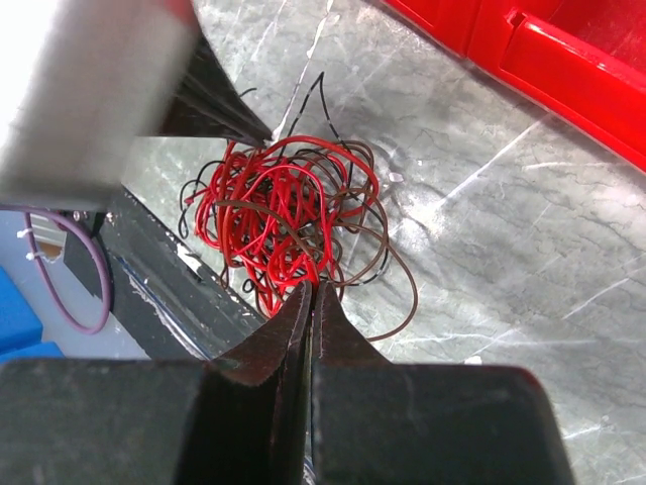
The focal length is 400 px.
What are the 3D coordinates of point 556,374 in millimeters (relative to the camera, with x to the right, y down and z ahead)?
(106, 63, 185)

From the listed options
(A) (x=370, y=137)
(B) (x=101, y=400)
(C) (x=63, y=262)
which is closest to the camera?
(B) (x=101, y=400)

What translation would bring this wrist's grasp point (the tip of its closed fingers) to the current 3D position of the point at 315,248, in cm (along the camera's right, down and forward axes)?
(-0.3, -1.4, 7.2)

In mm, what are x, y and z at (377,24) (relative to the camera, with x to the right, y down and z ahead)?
(25, -115, 210)

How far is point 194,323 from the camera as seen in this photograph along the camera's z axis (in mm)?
322

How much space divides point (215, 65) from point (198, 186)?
161mm

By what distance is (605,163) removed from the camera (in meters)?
0.165

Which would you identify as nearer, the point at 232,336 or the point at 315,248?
the point at 315,248

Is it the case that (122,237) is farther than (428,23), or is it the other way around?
(122,237)

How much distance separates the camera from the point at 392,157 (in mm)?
215

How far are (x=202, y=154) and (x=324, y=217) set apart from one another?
0.132m

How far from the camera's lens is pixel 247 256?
0.707 feet

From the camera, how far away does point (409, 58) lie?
0.203 metres

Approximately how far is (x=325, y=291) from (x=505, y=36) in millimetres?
110

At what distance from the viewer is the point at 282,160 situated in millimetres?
224

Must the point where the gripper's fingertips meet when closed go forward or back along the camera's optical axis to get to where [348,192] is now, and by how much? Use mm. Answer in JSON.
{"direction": "forward", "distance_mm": 73}

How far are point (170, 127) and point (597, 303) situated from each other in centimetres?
19.1

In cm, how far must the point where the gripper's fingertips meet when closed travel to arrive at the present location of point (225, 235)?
7.9

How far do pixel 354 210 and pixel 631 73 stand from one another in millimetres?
134

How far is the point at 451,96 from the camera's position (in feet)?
0.638

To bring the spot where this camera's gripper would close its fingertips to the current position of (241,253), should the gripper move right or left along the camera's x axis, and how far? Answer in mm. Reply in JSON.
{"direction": "left", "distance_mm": 43}

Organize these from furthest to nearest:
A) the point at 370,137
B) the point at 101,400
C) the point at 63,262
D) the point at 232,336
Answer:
the point at 63,262 → the point at 232,336 → the point at 370,137 → the point at 101,400

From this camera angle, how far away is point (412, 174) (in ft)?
0.689

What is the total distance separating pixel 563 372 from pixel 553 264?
0.051m

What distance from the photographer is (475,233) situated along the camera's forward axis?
0.197 meters

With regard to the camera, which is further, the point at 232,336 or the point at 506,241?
the point at 232,336

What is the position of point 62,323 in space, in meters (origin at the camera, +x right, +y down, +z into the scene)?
(-0.304, 0.094, 0.443)
